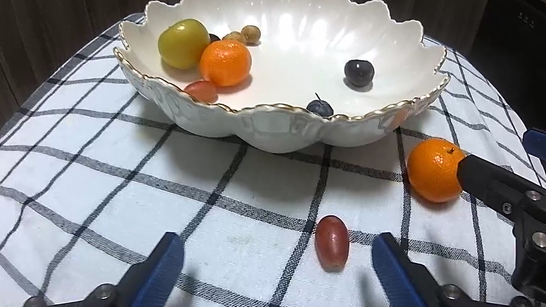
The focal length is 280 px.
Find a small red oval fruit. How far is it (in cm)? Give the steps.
Location: (331, 233)
Opposite edges: (315, 243), (349, 243)
Size in pixels = 349 - 315 = 34 px
Actual size ≈ 1.8 cm
Depth = focal length * actual size / size in pixels = 280 * 1.8 / 34 = 14.8 cm
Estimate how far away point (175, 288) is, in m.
0.125
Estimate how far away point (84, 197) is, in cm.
15.6
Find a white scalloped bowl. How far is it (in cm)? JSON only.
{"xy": [312, 34], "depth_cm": 30.9}
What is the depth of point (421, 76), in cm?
20.1
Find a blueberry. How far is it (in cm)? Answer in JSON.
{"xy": [360, 70], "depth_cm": 23.6}
